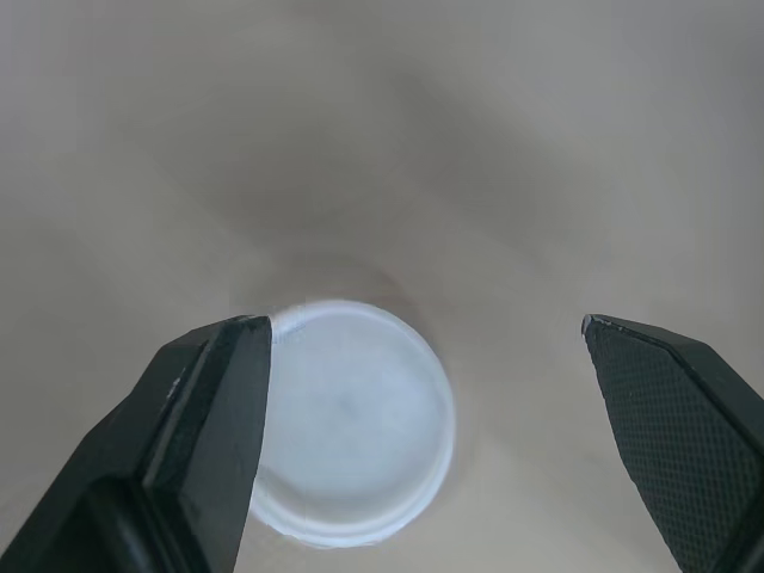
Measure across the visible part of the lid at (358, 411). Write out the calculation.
Real size ~ 6.9 cm
Edges: (343, 546), (371, 306)
Size in the image = sqrt((371 - 343)**2 + (546 - 306)**2) = 242 px
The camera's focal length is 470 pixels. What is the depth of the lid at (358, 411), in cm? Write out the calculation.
Depth = focal length * real size / size in the image = 470 * 6.9 / 242 = 13.4 cm
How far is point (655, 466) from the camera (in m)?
0.075
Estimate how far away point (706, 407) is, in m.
0.065
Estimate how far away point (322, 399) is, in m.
0.140
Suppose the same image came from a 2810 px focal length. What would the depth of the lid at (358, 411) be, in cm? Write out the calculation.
Depth = focal length * real size / size in the image = 2810 * 6.9 / 242 = 80.1 cm
